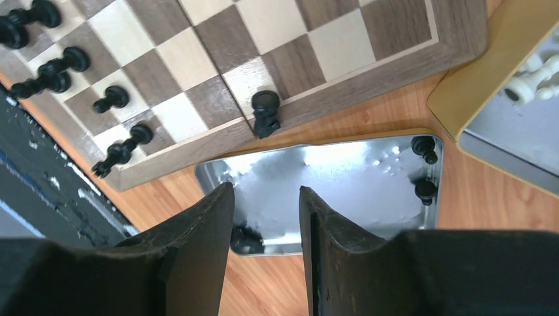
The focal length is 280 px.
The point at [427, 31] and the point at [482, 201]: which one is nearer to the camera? point at [427, 31]
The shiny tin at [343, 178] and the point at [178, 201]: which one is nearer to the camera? shiny tin at [343, 178]
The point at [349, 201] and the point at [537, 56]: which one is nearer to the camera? point at [537, 56]
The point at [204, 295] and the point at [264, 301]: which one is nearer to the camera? point at [204, 295]
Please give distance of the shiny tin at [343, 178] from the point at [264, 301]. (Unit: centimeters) 21.6
